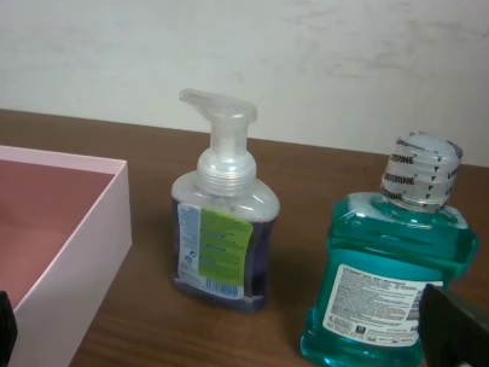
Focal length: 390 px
If you stood in front of the camera looking at it, would the teal mouthwash bottle near <388, 273> be on your left?
Answer:
Yes.
Which edge of the image, left or right, should be trimmed inward to remove the pump soap bottle near <225, 214> while keeping the teal mouthwash bottle near <388, 273>?
Answer:
Left.
Scanning the photo bottom row first and moving up, which gets encountered later, the pump soap bottle near <225, 214> or the teal mouthwash bottle near <388, 273>?
Answer:
The pump soap bottle.
